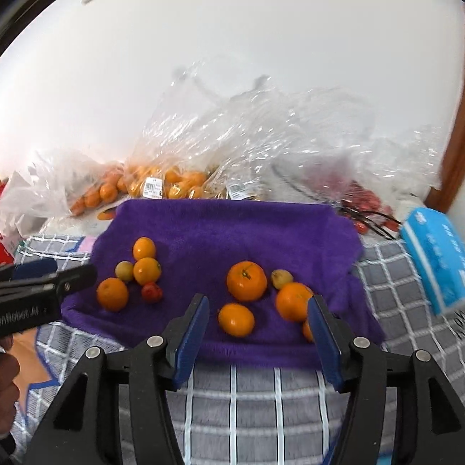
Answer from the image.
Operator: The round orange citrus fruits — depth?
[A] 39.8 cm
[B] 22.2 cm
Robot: [B] 22.2 cm
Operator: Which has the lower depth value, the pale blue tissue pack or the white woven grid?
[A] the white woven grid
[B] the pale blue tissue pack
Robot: [A] the white woven grid
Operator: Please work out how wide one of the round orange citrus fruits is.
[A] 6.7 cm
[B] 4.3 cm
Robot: [B] 4.3 cm
